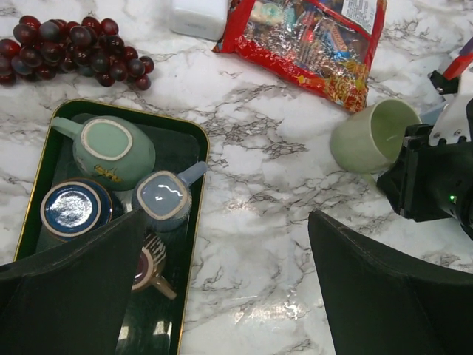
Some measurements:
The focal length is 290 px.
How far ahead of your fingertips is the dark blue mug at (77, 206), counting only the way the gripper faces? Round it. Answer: 7 centimetres
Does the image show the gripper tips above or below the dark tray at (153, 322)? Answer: above
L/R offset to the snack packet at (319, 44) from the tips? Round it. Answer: 13 centimetres right
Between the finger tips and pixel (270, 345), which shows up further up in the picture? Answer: the finger tips
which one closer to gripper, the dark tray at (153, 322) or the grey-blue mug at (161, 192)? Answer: the grey-blue mug
